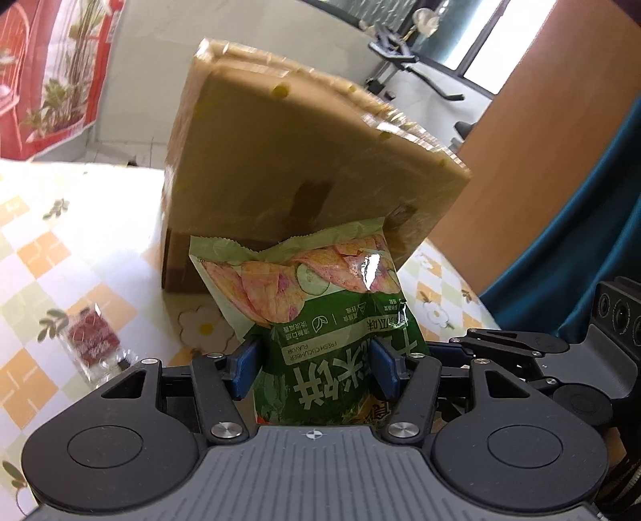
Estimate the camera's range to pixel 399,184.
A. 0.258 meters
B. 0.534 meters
A
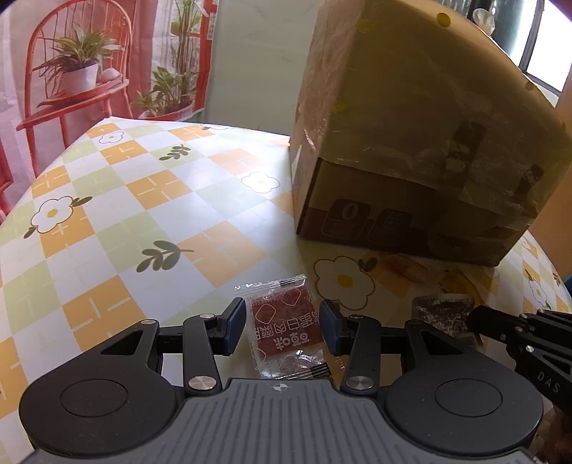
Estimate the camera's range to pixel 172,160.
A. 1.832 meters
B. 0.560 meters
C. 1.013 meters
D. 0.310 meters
D
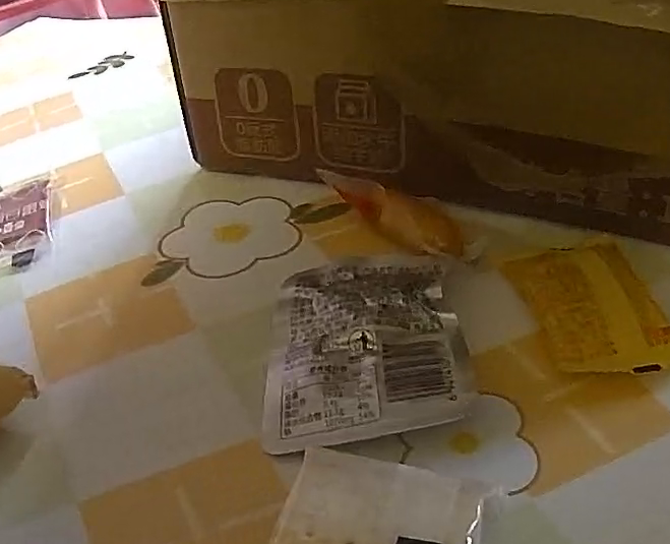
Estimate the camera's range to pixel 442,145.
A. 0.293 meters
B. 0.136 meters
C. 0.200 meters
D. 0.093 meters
A
